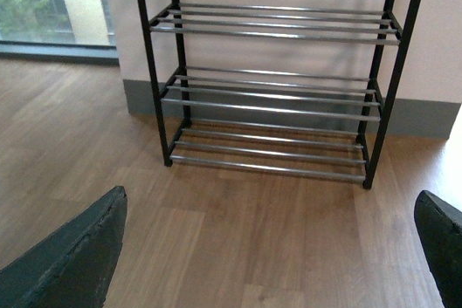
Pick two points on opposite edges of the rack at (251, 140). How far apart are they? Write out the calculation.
Actual size ≈ 48.3 cm
Opposite edges: (146, 48), (408, 48)
Size in the image = 408 − 146 = 262 px
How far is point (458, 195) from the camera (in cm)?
78.4
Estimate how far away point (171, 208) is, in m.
0.757
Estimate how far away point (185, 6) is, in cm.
83.5
